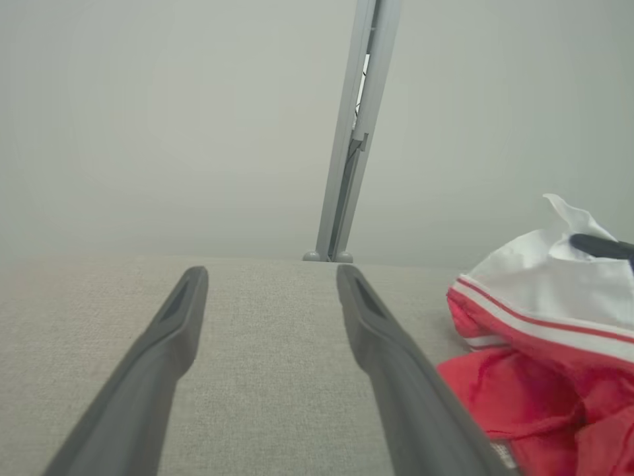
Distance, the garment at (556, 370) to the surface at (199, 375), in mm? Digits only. 253
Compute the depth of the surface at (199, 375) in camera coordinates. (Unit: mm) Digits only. 230
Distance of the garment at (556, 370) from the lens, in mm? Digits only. 232
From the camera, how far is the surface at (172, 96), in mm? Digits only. 559
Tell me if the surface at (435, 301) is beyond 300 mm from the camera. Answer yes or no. yes
